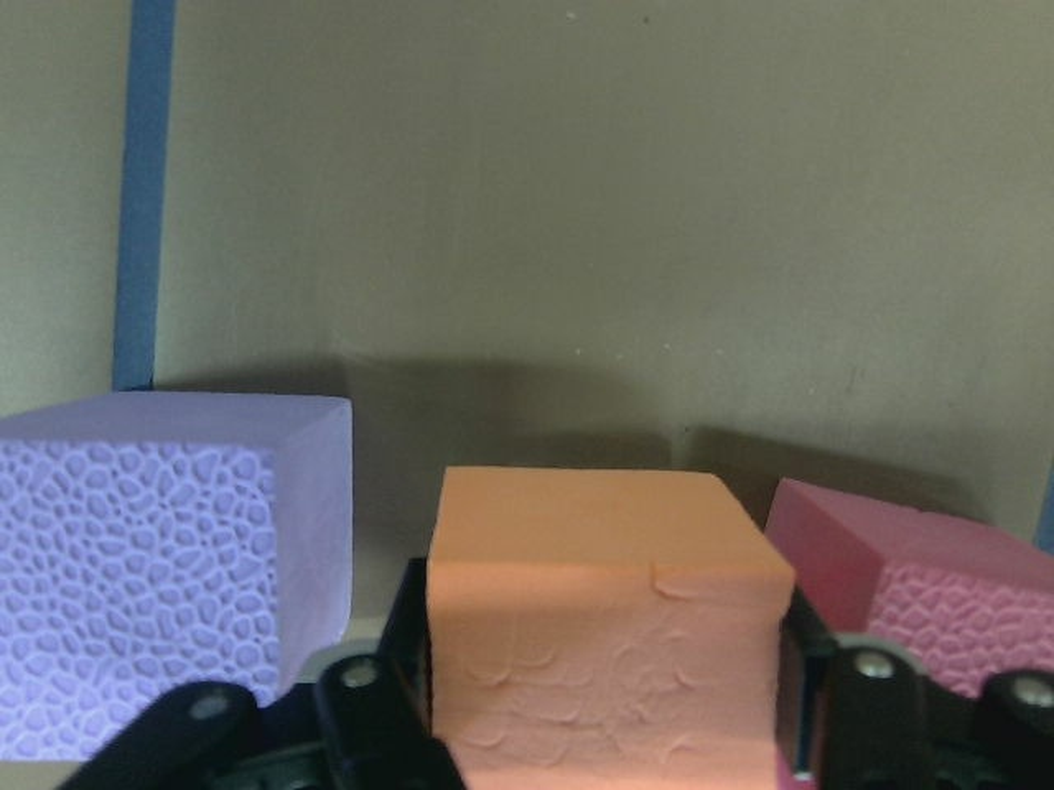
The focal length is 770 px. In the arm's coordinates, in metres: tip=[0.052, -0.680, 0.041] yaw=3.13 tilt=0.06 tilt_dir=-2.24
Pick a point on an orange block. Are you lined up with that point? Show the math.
Orange block: pixel (610, 604)
Spot straight below the gripper: (595, 579)
Error right in the image: about 0.000 m
Error up in the image: about 0.009 m (measured in the arm's xy plane; from this camera angle, the point appears below the landing spot)
Image right, in the arm's axes = (cos(yaw), sin(yaw)) = (cos(3.13), sin(3.13)) = (-1.000, 0.012)
Image up, in the arm's axes = (-sin(yaw), cos(yaw)) = (-0.012, -1.000)
Move = error right * image right + error up * image up = 0.000 * (-1.000, 0.012) + 0.009 * (-0.012, -1.000) = (0.000, -0.009) m
New position = tip + move = (0.052, -0.680) + (0.000, -0.009) = (0.052, -0.689) m
Distance to move = sqrt(0.000^2 + (-0.009)^2) = 0.009 m
Lined up (within 0.02 m)? 0.009 < 0.02, so yes
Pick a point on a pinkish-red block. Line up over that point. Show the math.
Pinkish-red block: pixel (946, 585)
Spot straight below the gripper: (595, 579)
Error right in the image: about 0.063 m
Error up in the image: about 0.006 m
Image right, in the arm's axes = (cos(yaw), sin(yaw)) = (cos(3.13), sin(3.13)) = (-1.000, 0.012)
Image up, in the arm's axes = (-sin(yaw), cos(yaw)) = (-0.012, -1.000)
Move = error right * image right + error up * image up = 0.063 * (-1.000, 0.012) + 0.006 * (-0.012, -1.000) = (-0.063, -0.005) m
New position = tip + move = (0.052, -0.680) + (-0.063, -0.005) = (-0.011, -0.685) m
Distance to move = sqrt((-0.063)^2 + (-0.005)^2) = 0.063 m
Lined up already (within 0.02 m)? 0.063 >= 0.02, so no
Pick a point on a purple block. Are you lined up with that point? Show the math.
Purple block: pixel (177, 522)
Spot straight below the gripper: (595, 579)
Error right in the image: about -0.073 m
Error up in the image: about 0.022 m
Image right, in the arm's axes = (cos(yaw), sin(yaw)) = (cos(3.13), sin(3.13)) = (-1.000, 0.012)
Image up, in the arm's axes = (-sin(yaw), cos(yaw)) = (-0.012, -1.000)
Move = error right * image right + error up * image up = -0.073 * (-1.000, 0.012) + 0.022 * (-0.012, -1.000) = (0.073, -0.023) m
New position = tip + move = (0.052, -0.680) + (0.073, -0.023) = (0.125, -0.703) m
Distance to move = sqrt(0.073^2 + (-0.023)^2) = 0.077 m
Lined up (within 0.02 m)? 0.077 >= 0.02, so no
